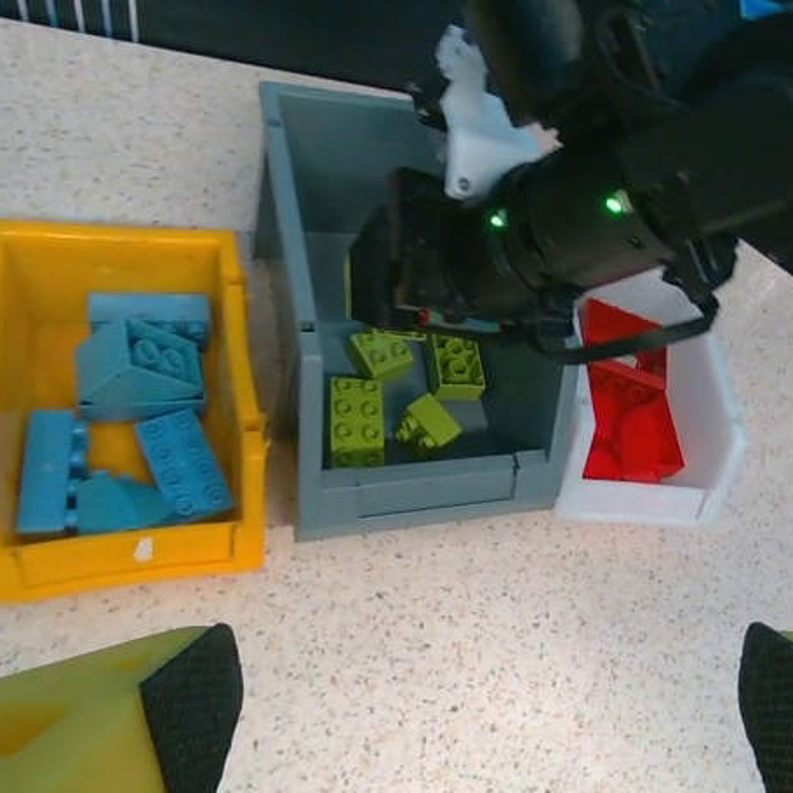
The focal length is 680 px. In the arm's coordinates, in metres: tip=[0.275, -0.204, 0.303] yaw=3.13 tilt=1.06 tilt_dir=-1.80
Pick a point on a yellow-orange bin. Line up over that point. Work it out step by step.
Yellow-orange bin: pixel (39, 270)
Going straight down, the gripper lands at: (269, 777)
Error right in the picture ≈ -0.163 m
Error up in the picture ≈ 0.224 m
Picture right, in the arm's axes = (cos(yaw), sin(yaw)) = (cos(3.13), sin(3.13)) = (-1.000, 0.012)
Picture up, in the arm's axes = (-sin(yaw), cos(yaw)) = (-0.012, -1.000)
Move = error right · picture right + error up · picture up = -0.163 · (-1.000, 0.012) + 0.224 · (-0.012, -1.000) = (0.160, -0.226) m
Target = tip + move = (0.275, -0.204) + (0.160, -0.226) = (0.435, -0.430) m
Length of the move = √(0.160² + (-0.226)²) = 0.277 m
Already lined up (within 0.02 m)? 0.277 ≥ 0.02, so no
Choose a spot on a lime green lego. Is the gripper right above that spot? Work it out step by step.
Lime green lego: pixel (456, 378)
Going straight down, the gripper lands at: (269, 777)
Error right in the picture ≈ 0.077 m
Error up in the picture ≈ 0.236 m
Picture right, in the arm's axes = (cos(yaw), sin(yaw)) = (cos(3.13), sin(3.13)) = (-1.000, 0.012)
Picture up, in the arm's axes = (-sin(yaw), cos(yaw)) = (-0.012, -1.000)
Move = error right · picture right + error up · picture up = 0.077 · (-1.000, 0.012) + 0.236 · (-0.012, -1.000) = (-0.080, -0.235) m
Target = tip + move = (0.275, -0.204) + (-0.080, -0.235) = (0.195, -0.439) m
Length of the move = √((-0.080)² + (-0.235)²) = 0.248 m
Lined up (within 0.02 m)? 0.248 ≥ 0.02, so no
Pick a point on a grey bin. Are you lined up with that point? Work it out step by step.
Grey bin: pixel (333, 143)
Going straight down, the gripper lands at: (269, 777)
Error right in the picture ≈ -0.031 m, after correcting for the viewing angle (in raw pixels, the point is right of the landing spot)
Error up in the picture ≈ 0.347 m
Picture right, in the arm's axes = (cos(yaw), sin(yaw)) = (cos(3.13), sin(3.13)) = (-1.000, 0.012)
Picture up, in the arm's axes = (-sin(yaw), cos(yaw)) = (-0.012, -1.000)
Move = error right · picture right + error up · picture up = -0.031 · (-1.000, 0.012) + 0.347 · (-0.012, -1.000) = (0.027, -0.347) m
Target = tip + move = (0.275, -0.204) + (0.027, -0.347) = (0.302, -0.551) m
Length of the move = √(0.027² + (-0.347)²) = 0.348 m
Lined up (within 0.02 m)? 0.348 ≥ 0.02, so no
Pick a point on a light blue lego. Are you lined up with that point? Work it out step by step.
Light blue lego: pixel (186, 470)
Going straight down, the gripper lands at: (269, 777)
Error right in the picture ≈ -0.070 m
Error up in the picture ≈ 0.141 m
Picture right, in the arm's axes = (cos(yaw), sin(yaw)) = (cos(3.13), sin(3.13)) = (-1.000, 0.012)
Picture up, in the arm's axes = (-sin(yaw), cos(yaw)) = (-0.012, -1.000)
Move = error right · picture right + error up · picture up = -0.070 · (-1.000, 0.012) + 0.141 · (-0.012, -1.000) = (0.068, -0.142) m
Target = tip + move = (0.275, -0.204) + (0.068, -0.142) = (0.343, -0.346) m
Length of the move = √(0.068² + (-0.142)²) = 0.157 m
Lined up (within 0.02 m)? 0.157 ≥ 0.02, so no
